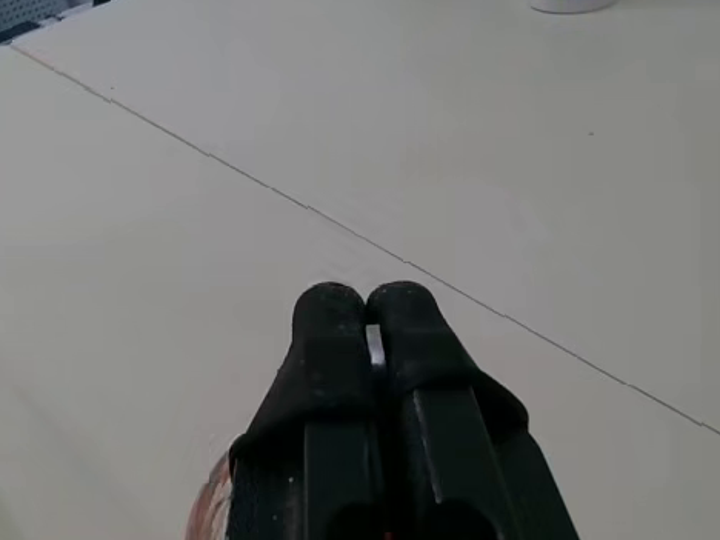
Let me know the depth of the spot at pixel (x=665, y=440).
0.213 meters

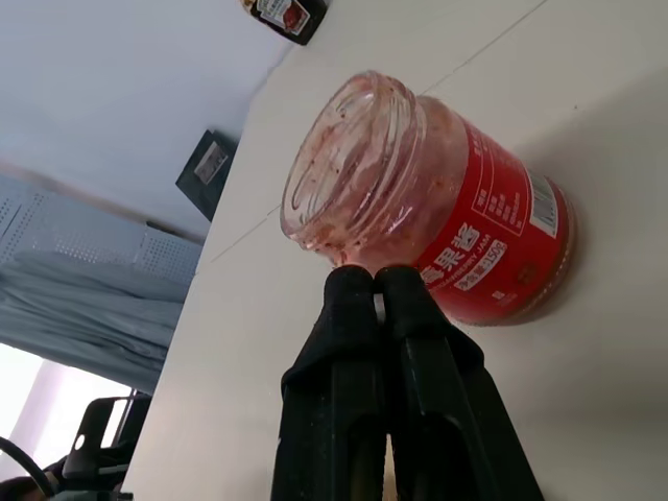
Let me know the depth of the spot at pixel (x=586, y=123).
0.154 meters

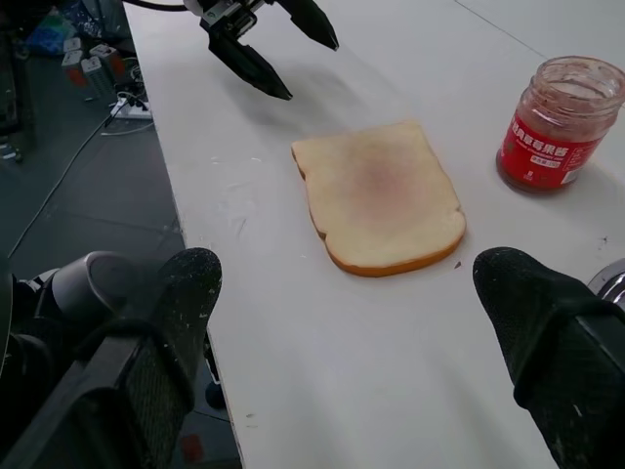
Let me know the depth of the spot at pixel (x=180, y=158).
0.345 meters

